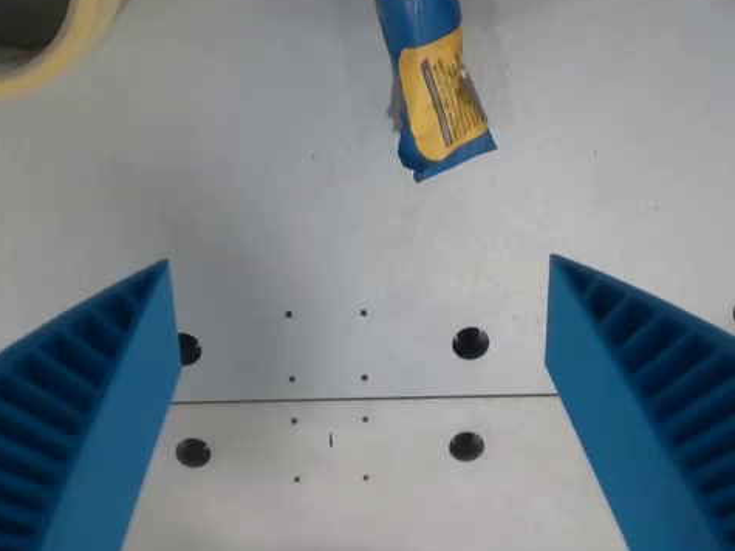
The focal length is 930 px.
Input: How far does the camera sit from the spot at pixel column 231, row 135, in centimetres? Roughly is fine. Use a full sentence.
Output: The camera sees the spot at pixel column 231, row 135 at a depth of 41 cm.
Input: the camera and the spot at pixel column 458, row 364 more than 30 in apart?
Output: No.
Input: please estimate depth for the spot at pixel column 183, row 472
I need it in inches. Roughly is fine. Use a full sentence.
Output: The depth of the spot at pixel column 183, row 472 is 19 in.
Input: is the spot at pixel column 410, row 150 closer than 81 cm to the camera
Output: Yes.
